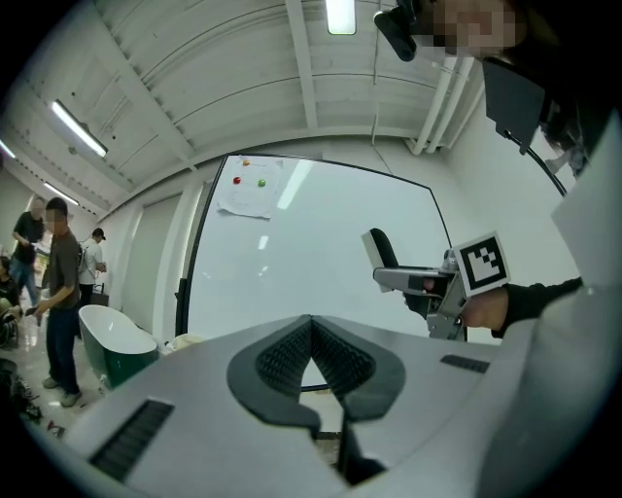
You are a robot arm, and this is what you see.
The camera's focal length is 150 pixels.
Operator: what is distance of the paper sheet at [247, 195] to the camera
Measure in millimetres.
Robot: Around 521 millimetres.
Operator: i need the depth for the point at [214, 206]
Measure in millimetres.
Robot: Around 483 millimetres.
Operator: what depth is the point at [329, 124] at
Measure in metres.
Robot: Around 1.316 metres.
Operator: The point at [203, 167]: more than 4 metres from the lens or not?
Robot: No.
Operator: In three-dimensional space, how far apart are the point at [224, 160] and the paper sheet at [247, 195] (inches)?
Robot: Around 9.9 inches.
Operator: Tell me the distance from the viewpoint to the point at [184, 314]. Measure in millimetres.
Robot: Around 350 millimetres.
